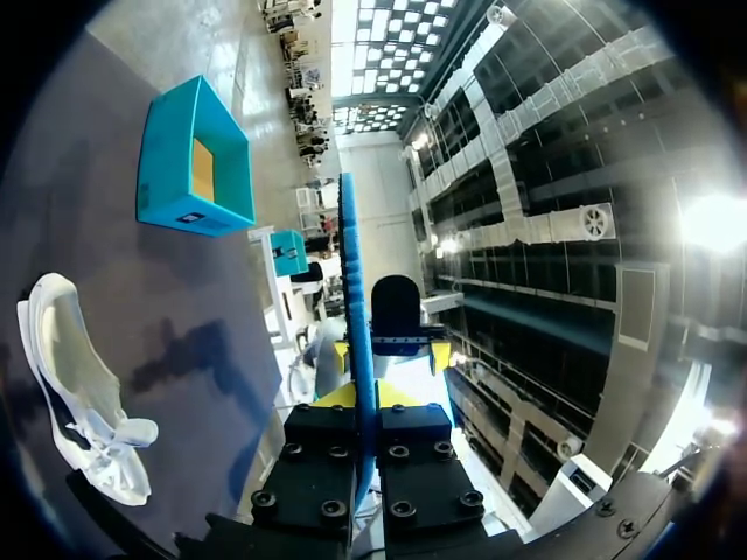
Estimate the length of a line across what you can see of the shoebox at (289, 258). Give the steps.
True size ~ 28.0 cm
Edge pixels: (285, 231), (292, 274)
Size in the image = sqrt((292 - 285)**2 + (274 - 231)**2) = 44 px
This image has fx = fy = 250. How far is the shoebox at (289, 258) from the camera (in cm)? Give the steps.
Distance = focal length * true size / size in the image = 250 * 28.0 / 44 = 159.1 cm
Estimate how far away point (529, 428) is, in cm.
523.6
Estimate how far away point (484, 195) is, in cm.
648.4
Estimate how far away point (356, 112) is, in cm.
786.2
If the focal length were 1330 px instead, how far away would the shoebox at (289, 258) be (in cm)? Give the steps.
Distance = focal length * true size / size in the image = 1330 * 28.0 / 44 = 846.4 cm
